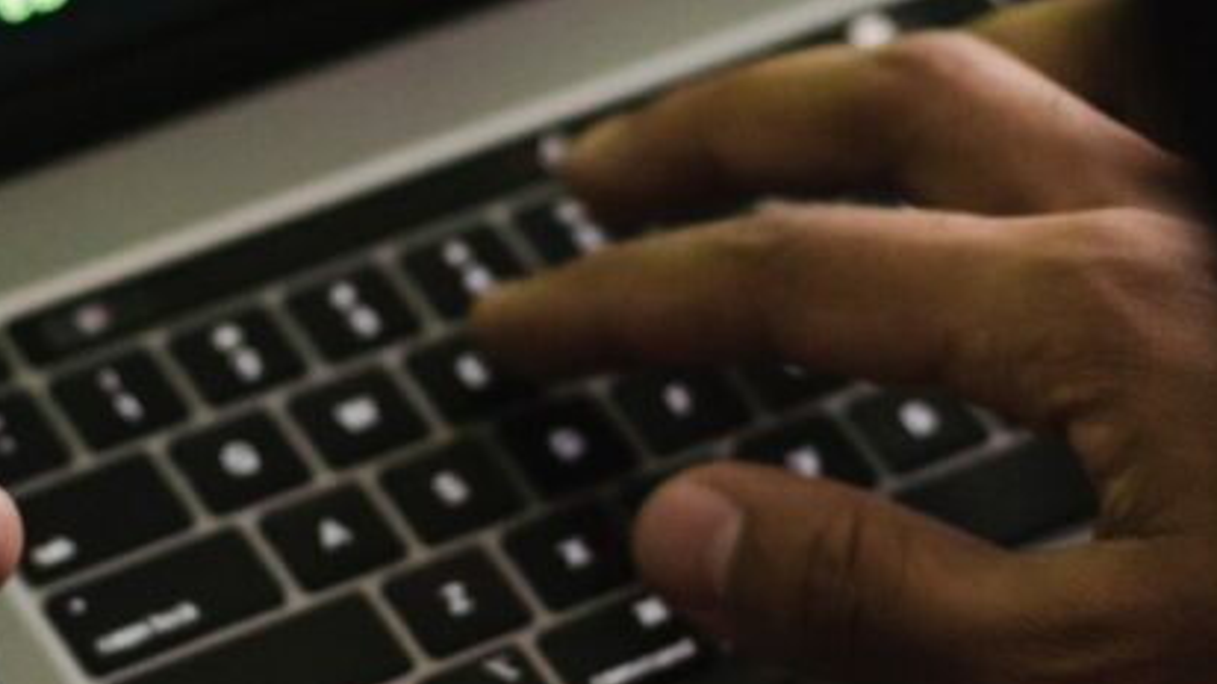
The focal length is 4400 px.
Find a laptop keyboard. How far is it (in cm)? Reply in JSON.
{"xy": [408, 490], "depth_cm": 66.3}
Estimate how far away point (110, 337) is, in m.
0.681
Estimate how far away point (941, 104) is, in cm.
68.9
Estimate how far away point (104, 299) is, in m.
0.686
